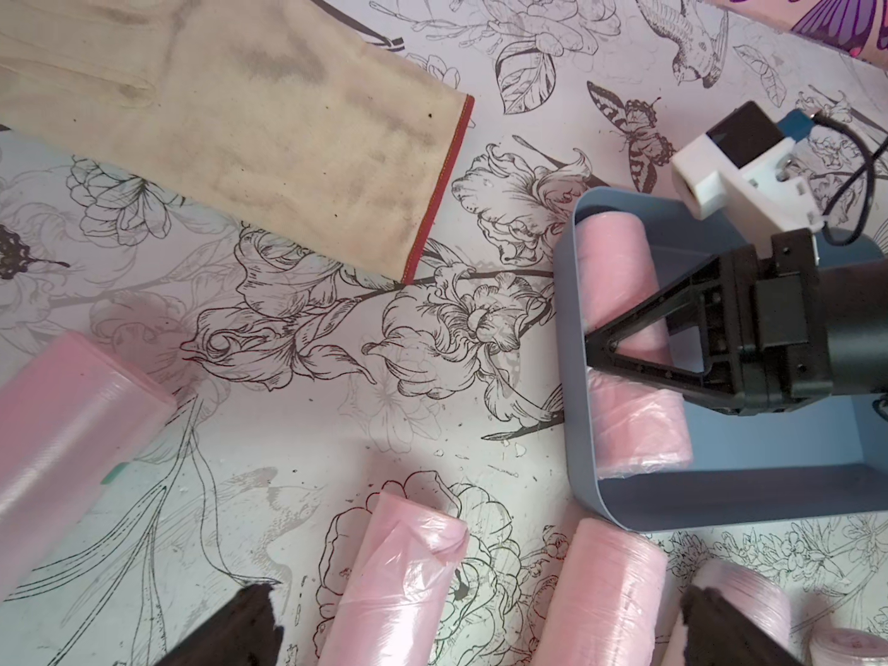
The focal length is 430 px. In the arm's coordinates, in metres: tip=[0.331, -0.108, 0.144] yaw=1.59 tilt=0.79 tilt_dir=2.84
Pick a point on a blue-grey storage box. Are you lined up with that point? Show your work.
Blue-grey storage box: at (749, 505)
Where the gripper would land, going straight down: (420, 560)
Error right in the picture ≈ 0.208 m
Error up in the picture ≈ 0.018 m
Picture right, in the arm's axes = (cos(yaw), sin(yaw)) = (cos(1.59), sin(1.59)) = (-0.019, 1.000)
Picture up, in the arm's axes = (-sin(yaw), cos(yaw)) = (-1.000, -0.019)
Move = error right × picture right + error up × picture up = 0.208 × (-0.019, 1.000) + 0.018 × (-1.000, -0.019) = (-0.022, 0.208) m
Target = tip + move = (0.331, -0.108) + (-0.022, 0.208) = (0.309, 0.100) m
Length of the move = √((-0.022)² + 0.208²) = 0.209 m
Lined up (within 0.02 m)? 0.209 ≥ 0.02, so no
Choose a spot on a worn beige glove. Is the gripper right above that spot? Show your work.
Worn beige glove: at (213, 118)
Where the gripper would land, going straight down: (420, 560)
Error right in the picture ≈ -0.108 m
Error up in the picture ≈ 0.197 m
Picture right, in the arm's axes = (cos(yaw), sin(yaw)) = (cos(1.59), sin(1.59)) = (-0.019, 1.000)
Picture up, in the arm's axes = (-sin(yaw), cos(yaw)) = (-1.000, -0.019)
Move = error right × picture right + error up × picture up = -0.108 × (-0.019, 1.000) + 0.197 × (-1.000, -0.019) = (-0.195, -0.112) m
Target = tip + move = (0.331, -0.108) + (-0.195, -0.112) = (0.136, -0.220) m
Length of the move = √((-0.195)² + (-0.112)²) = 0.225 m
Lined up (within 0.02 m)? 0.225 ≥ 0.02, so no
